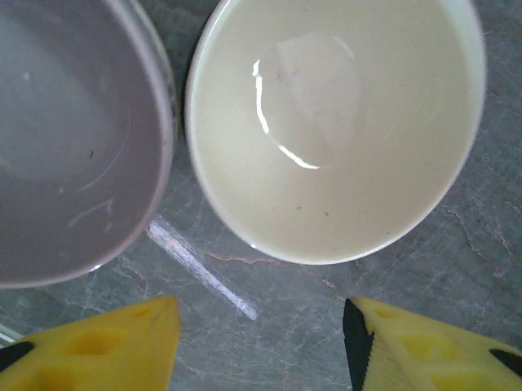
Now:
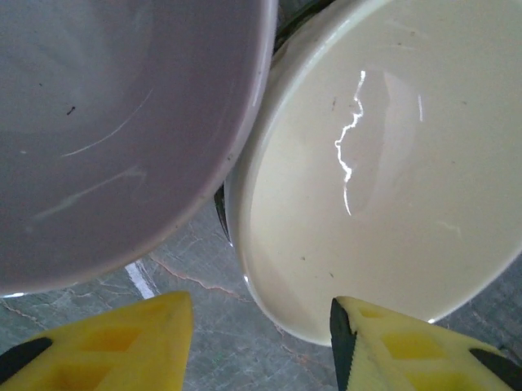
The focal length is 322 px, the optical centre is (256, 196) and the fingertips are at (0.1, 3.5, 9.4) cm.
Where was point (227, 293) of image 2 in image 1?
[268, 263]
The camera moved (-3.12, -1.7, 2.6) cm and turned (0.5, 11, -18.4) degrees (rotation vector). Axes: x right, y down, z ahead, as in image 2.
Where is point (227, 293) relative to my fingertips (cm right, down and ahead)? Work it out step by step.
Match in image 1: (268, 263)
Lens distortion: small
With the camera's turn undone = (268, 263) rotated by (-0.5, -11, 18.4) degrees = (184, 257)
Disparity in x = 184 - 227 = -43 px
Pixels from centre = 184 - 256 = -72 px
Depth = (focal length * move right - pixels from centre * move ahead) / disparity = (322 * (-3.12) - (-72) * 2.6) / (-43) = (-1004.64 - (-187.2)) / (-43) = -817.44 / (-43) = 19.0 cm
Right of the camera = (x - centre x) * depth / focal length = (227 - 256) * 19.0 / 322 = -1.7 cm
Down from the camera = (y - centre y) * depth / focal length = (293 - 196) * 19.0 / 322 = 5.7 cm
From the fingertips = (right, down, depth) - fingertips = (-1.7, 5.7, 19.0) - (0.1, 3.5, 9.4) = (-1.8, 2.2, 9.6) cm
Would closing now pinch that exact spot? no
